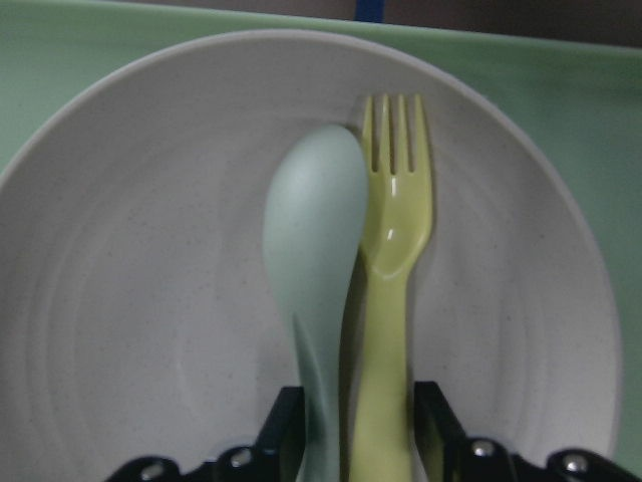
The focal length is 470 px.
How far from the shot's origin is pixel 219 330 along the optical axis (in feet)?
0.539

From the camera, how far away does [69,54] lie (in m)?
0.168

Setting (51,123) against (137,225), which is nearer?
(51,123)

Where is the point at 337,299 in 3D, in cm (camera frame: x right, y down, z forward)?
(0.5, 1.9, 15.7)

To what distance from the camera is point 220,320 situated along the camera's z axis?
0.540 feet

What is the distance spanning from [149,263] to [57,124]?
0.174 feet

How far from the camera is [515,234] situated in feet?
0.510

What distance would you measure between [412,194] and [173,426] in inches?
4.57

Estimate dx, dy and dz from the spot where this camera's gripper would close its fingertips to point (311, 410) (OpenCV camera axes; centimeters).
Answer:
(-1.6, -0.1, -0.2)

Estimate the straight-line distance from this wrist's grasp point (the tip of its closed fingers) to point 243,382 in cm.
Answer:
4.1

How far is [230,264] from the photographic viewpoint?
0.164 metres

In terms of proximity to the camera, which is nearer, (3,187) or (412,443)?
(3,187)

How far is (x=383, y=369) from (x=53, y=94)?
0.502 feet

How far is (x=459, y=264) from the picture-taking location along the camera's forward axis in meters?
0.162

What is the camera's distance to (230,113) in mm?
155

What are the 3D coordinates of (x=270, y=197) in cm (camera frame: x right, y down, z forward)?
(-1.8, -1.6, 16.2)

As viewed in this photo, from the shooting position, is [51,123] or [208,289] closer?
[51,123]

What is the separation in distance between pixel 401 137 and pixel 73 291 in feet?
0.404

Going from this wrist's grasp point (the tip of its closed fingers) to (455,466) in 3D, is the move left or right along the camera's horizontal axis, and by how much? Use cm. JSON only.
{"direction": "right", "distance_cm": 2.0}

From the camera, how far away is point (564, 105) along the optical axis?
0.544 feet

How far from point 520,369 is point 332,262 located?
0.075m

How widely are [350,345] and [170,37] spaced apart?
0.127 meters

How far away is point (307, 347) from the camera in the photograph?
15.7 cm

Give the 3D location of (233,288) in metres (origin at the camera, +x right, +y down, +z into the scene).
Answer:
(-0.031, 0.016, 0.164)
